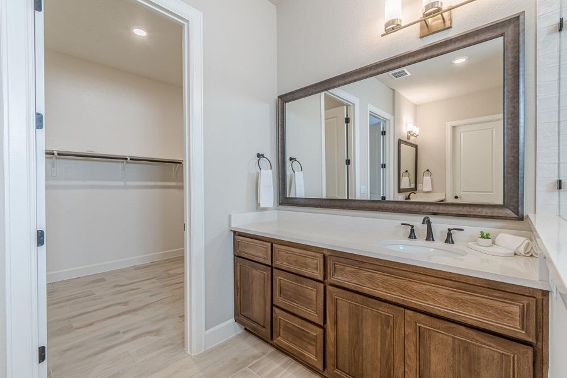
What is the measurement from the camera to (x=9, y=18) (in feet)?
3.83

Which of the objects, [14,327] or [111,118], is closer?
[14,327]

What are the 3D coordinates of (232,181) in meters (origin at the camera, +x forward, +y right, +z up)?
(2.13, -0.43, 0.06)

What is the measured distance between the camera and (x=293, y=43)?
2354mm

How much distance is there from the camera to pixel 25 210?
121cm

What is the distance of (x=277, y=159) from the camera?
2.48 m

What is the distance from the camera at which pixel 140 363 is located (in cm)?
176

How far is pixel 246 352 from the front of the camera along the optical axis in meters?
1.88

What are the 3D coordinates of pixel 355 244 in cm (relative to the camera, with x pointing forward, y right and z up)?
(139, 40, -31)

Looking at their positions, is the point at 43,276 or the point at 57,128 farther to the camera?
the point at 57,128

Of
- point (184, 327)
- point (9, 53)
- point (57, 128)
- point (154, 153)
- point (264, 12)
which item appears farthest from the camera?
point (154, 153)

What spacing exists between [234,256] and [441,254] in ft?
4.93

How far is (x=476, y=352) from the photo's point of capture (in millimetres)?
1012

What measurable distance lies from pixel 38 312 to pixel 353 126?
7.27 feet

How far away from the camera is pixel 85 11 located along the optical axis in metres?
2.40

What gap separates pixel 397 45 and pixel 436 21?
0.81 feet

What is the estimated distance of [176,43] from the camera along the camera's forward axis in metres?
3.00

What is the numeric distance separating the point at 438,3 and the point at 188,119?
5.73ft

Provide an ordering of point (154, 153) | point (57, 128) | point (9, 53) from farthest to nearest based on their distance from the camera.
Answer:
1. point (154, 153)
2. point (57, 128)
3. point (9, 53)

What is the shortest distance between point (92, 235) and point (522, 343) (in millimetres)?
4238

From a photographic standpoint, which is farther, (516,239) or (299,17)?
(299,17)

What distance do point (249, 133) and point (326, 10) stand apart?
1.20 meters

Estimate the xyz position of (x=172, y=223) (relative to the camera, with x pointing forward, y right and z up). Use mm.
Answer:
(4211, -1849, -585)
